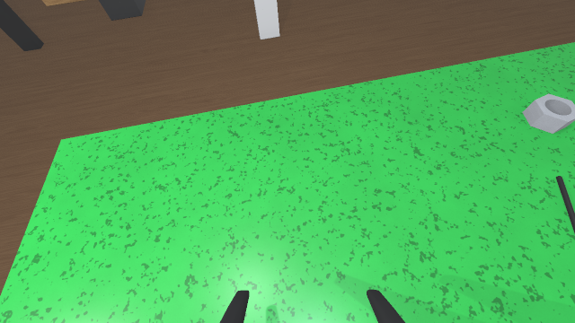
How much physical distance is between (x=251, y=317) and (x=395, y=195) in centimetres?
14.8

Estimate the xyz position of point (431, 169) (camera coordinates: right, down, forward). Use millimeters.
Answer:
(131, 7, 222)

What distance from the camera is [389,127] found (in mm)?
251

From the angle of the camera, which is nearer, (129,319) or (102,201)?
(129,319)

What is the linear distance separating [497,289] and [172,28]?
7.133ft

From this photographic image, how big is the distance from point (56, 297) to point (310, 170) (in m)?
0.219

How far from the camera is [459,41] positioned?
1507 mm

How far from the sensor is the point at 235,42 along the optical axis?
164.3cm

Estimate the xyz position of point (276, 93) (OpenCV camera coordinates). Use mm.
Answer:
(-62, -372, 1346)

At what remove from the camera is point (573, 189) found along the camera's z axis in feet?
0.670

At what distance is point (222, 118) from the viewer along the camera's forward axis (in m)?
0.272

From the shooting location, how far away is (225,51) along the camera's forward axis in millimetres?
1593

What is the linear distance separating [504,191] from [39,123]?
6.236 feet

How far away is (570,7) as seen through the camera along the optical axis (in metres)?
1.642

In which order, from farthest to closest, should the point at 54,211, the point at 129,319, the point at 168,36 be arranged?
the point at 168,36
the point at 54,211
the point at 129,319

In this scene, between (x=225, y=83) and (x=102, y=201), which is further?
(x=225, y=83)

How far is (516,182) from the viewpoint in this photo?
0.691ft
